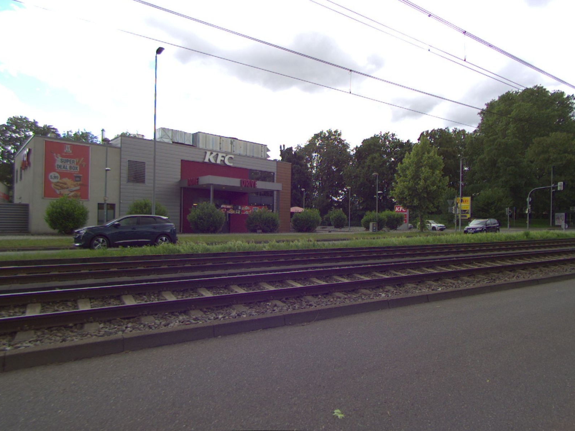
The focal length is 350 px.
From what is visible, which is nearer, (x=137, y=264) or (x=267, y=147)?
(x=137, y=264)

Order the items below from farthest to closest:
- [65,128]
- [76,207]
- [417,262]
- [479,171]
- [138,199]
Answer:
[65,128]
[479,171]
[138,199]
[76,207]
[417,262]

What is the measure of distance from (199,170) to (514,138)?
56.9 m

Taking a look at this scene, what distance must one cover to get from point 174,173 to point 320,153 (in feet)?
160

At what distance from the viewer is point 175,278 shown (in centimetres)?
712

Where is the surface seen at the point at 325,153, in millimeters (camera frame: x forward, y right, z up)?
(75949, 7925, 12564)

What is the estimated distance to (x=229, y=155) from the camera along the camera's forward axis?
3589 centimetres

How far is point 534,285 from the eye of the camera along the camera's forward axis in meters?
8.01

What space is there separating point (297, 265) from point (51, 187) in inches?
944

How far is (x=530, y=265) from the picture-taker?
1035 cm

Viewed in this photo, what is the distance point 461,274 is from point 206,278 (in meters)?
5.84

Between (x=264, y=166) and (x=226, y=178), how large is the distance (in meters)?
10.3

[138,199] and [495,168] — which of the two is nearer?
[138,199]

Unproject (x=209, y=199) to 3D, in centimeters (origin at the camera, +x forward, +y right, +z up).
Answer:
(2840, -635, 125)

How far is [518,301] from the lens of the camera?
21.5 feet

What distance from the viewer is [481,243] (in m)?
19.1

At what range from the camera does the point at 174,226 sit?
16.4 meters

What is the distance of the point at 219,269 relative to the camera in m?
8.09

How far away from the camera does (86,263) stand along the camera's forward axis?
8.64 m

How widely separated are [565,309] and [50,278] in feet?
31.1

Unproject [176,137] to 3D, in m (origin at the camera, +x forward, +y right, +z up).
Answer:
(33.50, -10.62, 7.17)

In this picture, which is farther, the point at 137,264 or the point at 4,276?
the point at 137,264

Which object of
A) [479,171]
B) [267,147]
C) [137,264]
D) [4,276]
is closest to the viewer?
[4,276]
